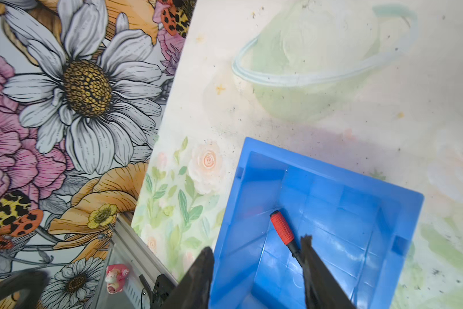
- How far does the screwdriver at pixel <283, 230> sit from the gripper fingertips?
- About 0.188 metres
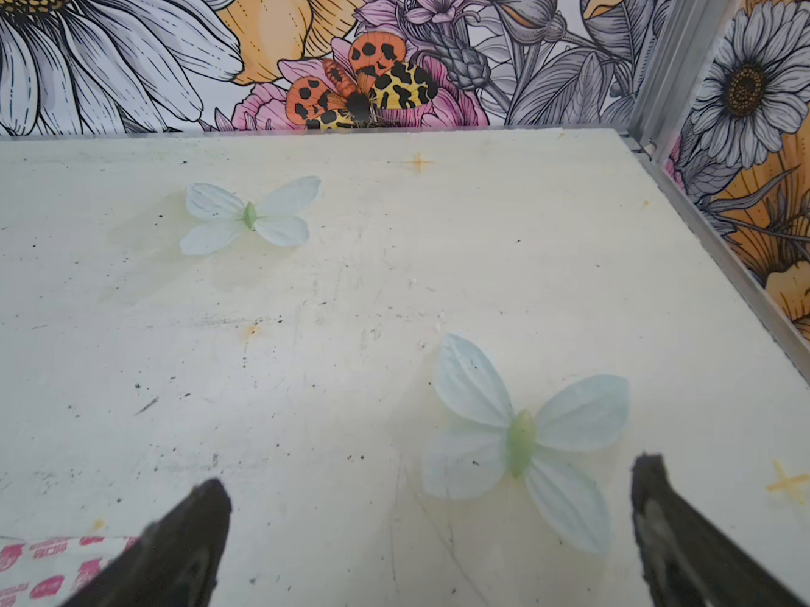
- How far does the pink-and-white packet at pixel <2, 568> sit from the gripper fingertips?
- About 0.192 metres
